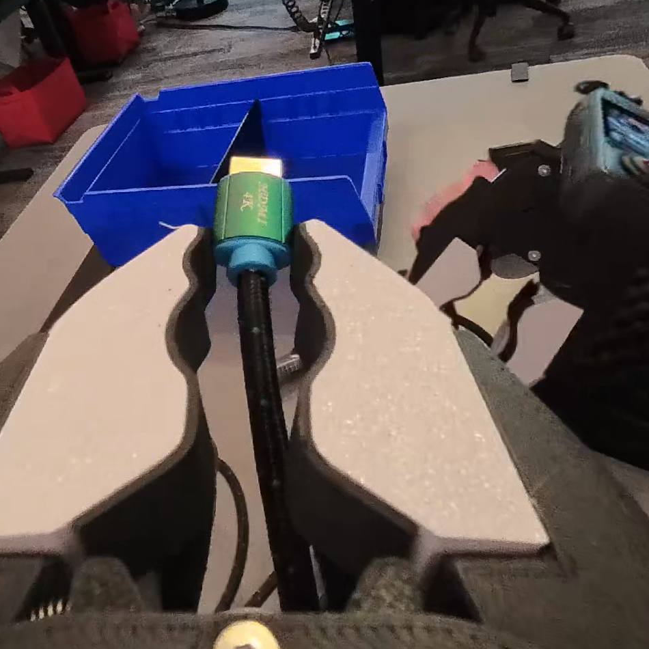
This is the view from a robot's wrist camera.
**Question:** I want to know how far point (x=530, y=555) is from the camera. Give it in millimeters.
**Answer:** 68mm

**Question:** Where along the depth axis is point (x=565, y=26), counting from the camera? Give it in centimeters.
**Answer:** 234.2cm

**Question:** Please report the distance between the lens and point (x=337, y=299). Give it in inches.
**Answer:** 4.0in

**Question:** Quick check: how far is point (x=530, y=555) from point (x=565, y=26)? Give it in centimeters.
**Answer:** 277.2cm

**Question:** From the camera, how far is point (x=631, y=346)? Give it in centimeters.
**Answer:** 39.3cm

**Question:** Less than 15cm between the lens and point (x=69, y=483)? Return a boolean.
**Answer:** true

